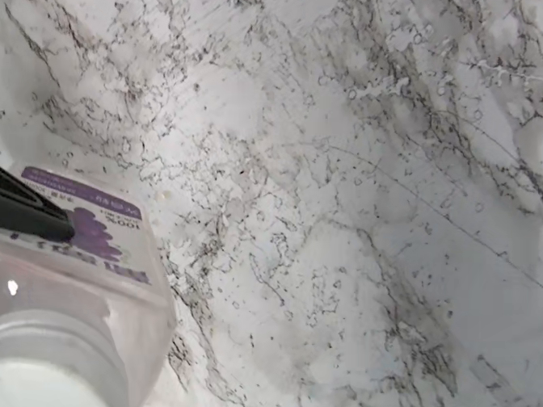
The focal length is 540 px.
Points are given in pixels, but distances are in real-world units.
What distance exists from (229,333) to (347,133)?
5.21 inches

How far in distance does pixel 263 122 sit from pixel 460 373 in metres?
0.215

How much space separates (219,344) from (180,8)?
0.187 meters

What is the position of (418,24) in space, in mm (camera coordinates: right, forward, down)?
(76, 377, -94)

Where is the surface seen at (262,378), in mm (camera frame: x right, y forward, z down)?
(-7, 362, 106)

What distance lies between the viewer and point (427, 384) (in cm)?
41.4

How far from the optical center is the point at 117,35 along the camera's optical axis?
0.300 meters

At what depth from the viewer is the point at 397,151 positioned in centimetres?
38.1

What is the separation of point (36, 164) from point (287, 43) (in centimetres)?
15.7

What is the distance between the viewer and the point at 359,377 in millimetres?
392

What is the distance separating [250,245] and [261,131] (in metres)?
0.063

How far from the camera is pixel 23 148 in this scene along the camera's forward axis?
283 mm

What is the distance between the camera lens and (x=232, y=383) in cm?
35.3

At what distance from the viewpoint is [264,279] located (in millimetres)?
354

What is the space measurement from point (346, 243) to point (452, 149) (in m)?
0.082

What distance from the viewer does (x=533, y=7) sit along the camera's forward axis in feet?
1.334

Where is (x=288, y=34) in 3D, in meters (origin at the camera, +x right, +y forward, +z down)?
(0.005, 0.343, -0.088)

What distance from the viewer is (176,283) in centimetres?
33.1
